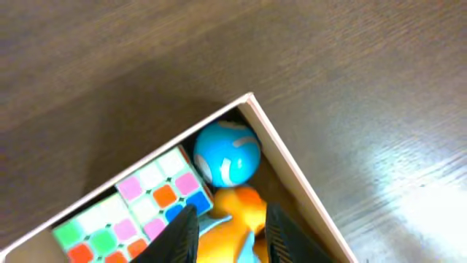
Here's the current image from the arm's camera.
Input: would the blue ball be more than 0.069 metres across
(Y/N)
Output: N
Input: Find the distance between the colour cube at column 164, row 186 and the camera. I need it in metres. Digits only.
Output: 0.184
